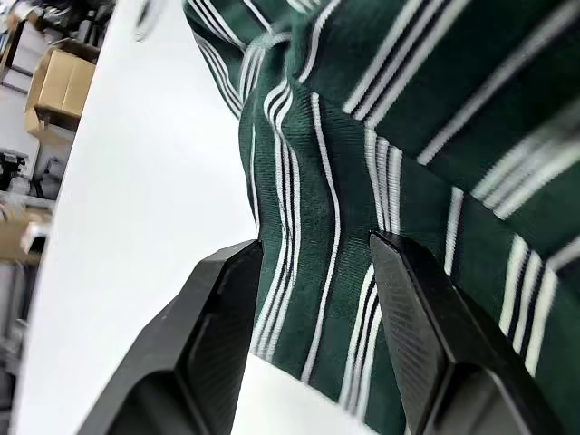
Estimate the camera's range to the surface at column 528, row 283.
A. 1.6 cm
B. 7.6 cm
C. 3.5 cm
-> B. 7.6 cm
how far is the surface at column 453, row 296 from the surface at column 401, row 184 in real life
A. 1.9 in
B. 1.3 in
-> A. 1.9 in
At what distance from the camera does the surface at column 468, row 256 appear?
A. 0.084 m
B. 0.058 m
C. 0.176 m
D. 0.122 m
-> A. 0.084 m
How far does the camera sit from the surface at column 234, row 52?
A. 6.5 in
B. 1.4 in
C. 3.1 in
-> A. 6.5 in
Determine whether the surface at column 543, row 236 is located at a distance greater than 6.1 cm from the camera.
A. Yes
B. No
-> A. Yes
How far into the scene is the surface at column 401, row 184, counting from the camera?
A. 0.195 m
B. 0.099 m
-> B. 0.099 m
